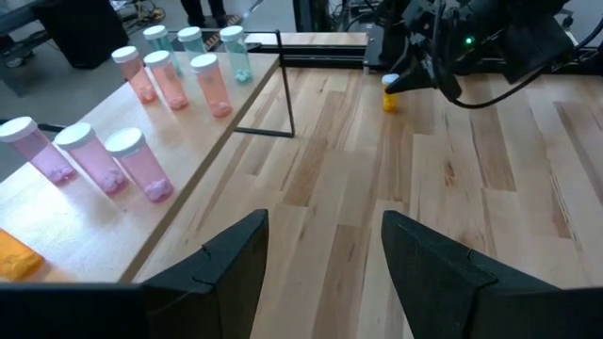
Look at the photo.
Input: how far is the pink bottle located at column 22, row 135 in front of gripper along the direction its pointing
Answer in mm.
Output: 141 mm.
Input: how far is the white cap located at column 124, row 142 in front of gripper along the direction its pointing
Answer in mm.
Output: 109 mm.
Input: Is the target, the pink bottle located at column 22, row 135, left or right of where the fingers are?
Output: Left.
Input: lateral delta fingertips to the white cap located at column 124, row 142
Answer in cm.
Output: Left by 13.5 cm.
